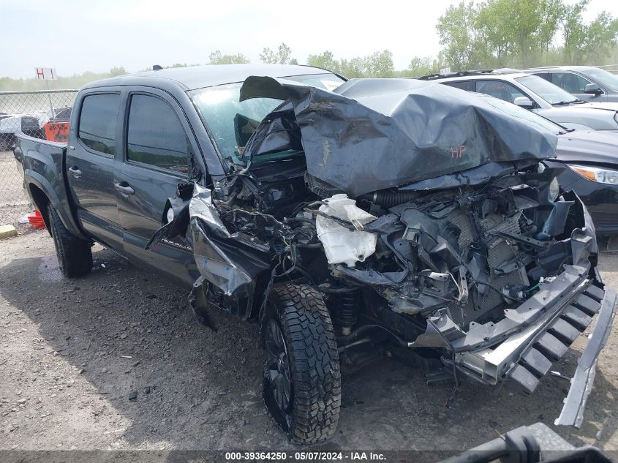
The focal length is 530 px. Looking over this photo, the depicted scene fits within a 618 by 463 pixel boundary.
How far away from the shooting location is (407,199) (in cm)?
296

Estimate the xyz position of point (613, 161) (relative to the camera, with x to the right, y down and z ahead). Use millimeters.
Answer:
(2876, -662, 5004)

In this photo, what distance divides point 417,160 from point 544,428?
153 cm

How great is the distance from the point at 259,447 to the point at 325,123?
1.83m

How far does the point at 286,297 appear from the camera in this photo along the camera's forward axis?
9.25 ft

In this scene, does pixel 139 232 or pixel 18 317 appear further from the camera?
pixel 18 317

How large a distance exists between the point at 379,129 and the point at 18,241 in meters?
6.16

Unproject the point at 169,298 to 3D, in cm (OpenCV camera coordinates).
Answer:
(-130, 62, 495)

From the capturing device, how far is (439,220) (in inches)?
115

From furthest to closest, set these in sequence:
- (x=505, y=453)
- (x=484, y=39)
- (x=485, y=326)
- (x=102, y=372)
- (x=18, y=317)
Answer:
(x=484, y=39)
(x=18, y=317)
(x=102, y=372)
(x=485, y=326)
(x=505, y=453)

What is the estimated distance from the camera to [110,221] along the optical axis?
445cm

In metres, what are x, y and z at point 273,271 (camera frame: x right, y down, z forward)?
(-0.19, 0.22, 2.86)

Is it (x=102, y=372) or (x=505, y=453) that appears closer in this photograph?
(x=505, y=453)

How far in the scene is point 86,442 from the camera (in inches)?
121

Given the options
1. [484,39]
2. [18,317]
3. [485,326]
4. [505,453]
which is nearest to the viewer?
[505,453]

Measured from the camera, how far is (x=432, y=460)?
2.68 m

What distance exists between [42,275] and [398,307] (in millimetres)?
4729

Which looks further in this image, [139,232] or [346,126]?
[139,232]

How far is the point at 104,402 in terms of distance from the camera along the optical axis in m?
3.46

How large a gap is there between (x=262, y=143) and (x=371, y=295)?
1.16 meters

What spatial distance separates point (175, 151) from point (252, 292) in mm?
1413

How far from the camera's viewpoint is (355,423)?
3002 mm

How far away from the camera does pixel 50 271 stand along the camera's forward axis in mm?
6004
